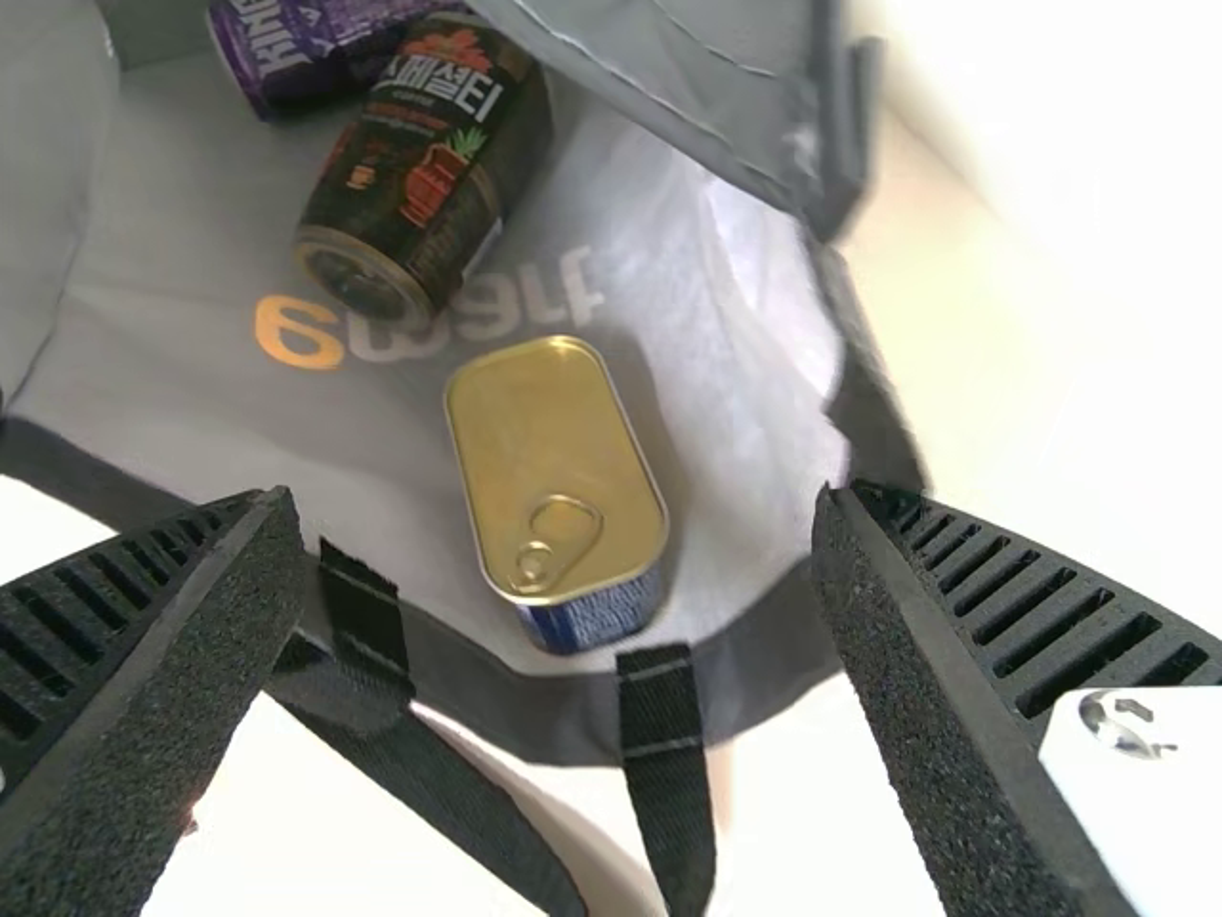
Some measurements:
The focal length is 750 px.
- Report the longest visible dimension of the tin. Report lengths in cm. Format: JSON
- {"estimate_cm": 11}
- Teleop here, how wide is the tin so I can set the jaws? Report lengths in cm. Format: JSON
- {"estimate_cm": 6}
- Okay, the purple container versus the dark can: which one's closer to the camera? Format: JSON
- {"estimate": "dark can"}
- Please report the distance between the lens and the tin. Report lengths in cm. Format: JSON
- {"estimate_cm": 24}
